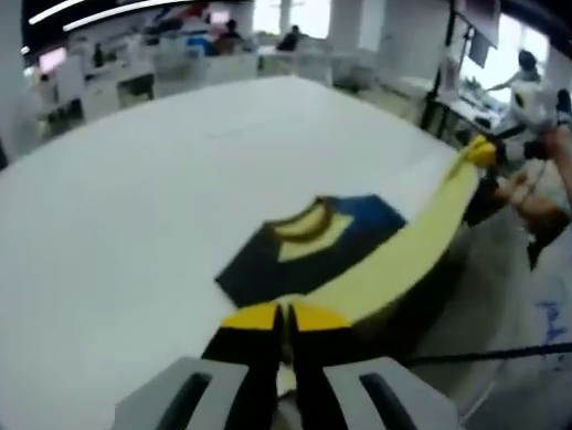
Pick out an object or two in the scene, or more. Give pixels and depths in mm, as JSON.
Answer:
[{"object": "table", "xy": [86, 233], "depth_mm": 332}]

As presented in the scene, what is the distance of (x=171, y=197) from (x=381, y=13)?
4.973m

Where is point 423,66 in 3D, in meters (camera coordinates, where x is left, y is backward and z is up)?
(-2.680, -3.284, 2.811)

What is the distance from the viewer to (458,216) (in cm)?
20.8

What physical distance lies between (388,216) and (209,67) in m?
2.333

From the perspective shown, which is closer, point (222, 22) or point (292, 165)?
point (292, 165)

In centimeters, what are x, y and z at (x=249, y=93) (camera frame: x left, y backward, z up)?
(16.2, -92.9, 53.3)

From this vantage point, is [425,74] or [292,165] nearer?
[292,165]

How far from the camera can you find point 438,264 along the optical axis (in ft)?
1.156

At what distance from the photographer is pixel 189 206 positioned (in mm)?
413

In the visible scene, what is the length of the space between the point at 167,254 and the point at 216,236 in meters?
0.088

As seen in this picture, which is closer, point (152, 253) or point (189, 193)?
point (152, 253)

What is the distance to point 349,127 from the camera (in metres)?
0.725

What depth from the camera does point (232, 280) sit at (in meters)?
0.312

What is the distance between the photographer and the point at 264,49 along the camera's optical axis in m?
2.509

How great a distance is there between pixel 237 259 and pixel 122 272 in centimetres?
19.2

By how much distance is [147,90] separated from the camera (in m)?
1.845

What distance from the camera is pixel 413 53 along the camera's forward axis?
10.730 feet
